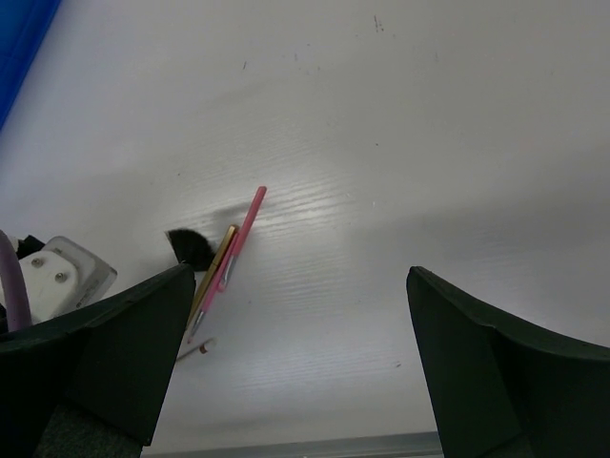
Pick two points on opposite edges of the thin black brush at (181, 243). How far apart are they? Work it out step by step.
Actual span ~ 5.3 cm
Edge pixels: (165, 233), (211, 261)
Span in the image = sqrt((211 - 165)**2 + (261 - 233)**2) = 54 px
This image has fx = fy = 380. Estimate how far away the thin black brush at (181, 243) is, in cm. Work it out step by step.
Depth = focal length * actual span / span in the image = 380 * 5.3 / 54 = 37.3 cm
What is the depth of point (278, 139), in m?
0.323
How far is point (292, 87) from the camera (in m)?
0.317
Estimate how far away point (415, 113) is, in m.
0.295
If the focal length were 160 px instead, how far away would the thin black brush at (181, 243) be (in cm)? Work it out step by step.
Depth = focal length * actual span / span in the image = 160 * 5.3 / 54 = 15.7 cm
